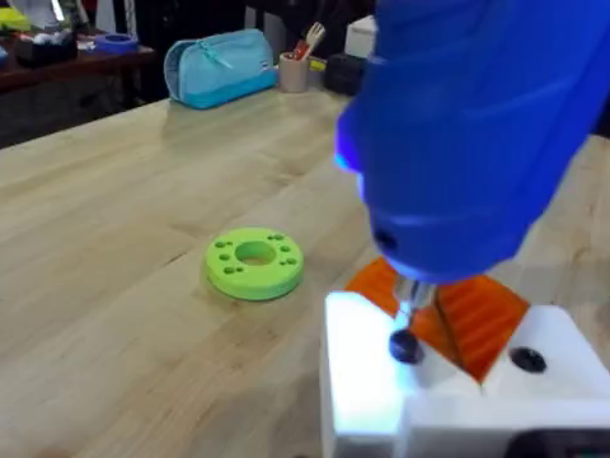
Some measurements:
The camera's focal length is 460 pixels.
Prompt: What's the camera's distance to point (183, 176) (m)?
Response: 0.576

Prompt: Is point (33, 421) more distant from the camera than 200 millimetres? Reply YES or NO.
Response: YES

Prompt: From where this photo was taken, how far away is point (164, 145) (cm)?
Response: 64.0

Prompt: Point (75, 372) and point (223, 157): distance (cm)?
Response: 36.4

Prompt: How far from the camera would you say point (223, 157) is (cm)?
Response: 62.9

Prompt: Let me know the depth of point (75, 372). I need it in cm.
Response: 33.0

